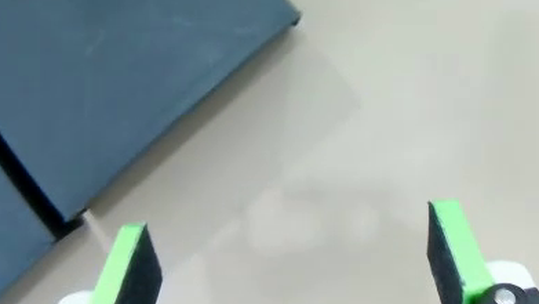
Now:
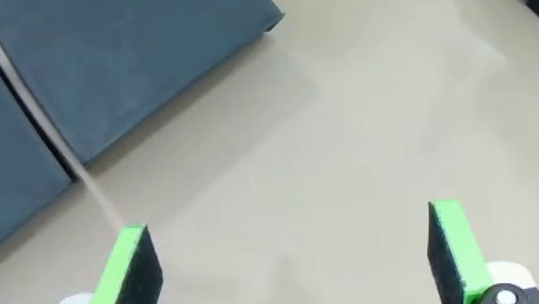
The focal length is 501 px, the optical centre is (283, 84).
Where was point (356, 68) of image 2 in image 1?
[414, 66]
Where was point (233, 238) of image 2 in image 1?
[256, 290]
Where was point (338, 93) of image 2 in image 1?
[390, 102]
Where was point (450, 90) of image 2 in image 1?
out of view
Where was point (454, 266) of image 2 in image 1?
on the gripper
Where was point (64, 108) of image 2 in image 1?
[41, 156]
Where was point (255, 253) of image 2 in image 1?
out of view
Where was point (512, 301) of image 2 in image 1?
on the gripper
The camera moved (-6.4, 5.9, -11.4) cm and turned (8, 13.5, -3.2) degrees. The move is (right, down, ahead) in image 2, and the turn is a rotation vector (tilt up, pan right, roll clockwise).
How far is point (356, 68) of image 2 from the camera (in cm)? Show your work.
In image 1: (414, 66)
Lens distortion: small
Corrected for the turn = (414, 66) rotated by (-8, -13.5, 3.2) degrees = (292, 140)
Disparity in y = 140 - 68 = 72 px
Pixels from centre = 140 - 84 = 56 px
Depth = (focal length × move down - pixels from centre × move ahead) / disparity = (501 × 5.9 - 56 × (-11.4)) / 72 = (2955.9 - (-638.4)) / 72 = 3594.3 / 72 = 49.9 cm
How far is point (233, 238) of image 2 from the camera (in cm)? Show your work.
In image 1: (256, 290)
Lens distortion: too large to triangulate
Depth by eye ≈ 42.1 cm
